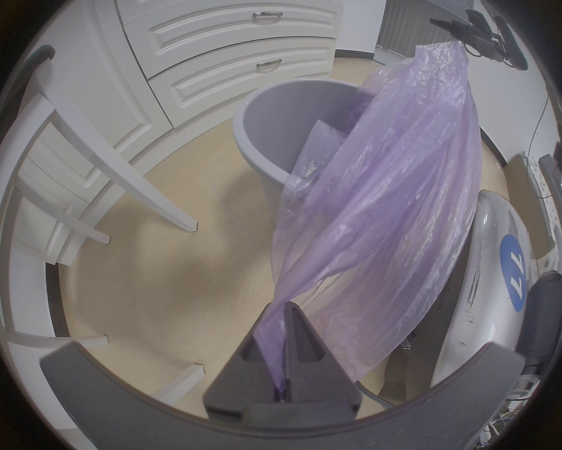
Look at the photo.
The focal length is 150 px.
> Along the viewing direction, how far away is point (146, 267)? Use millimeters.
308 mm
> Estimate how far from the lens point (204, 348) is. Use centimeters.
24.8 cm
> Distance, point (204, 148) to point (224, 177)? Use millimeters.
170 mm
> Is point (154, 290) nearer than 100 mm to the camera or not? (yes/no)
no
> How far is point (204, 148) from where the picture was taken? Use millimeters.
447 mm
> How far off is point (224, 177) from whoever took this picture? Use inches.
15.6 in
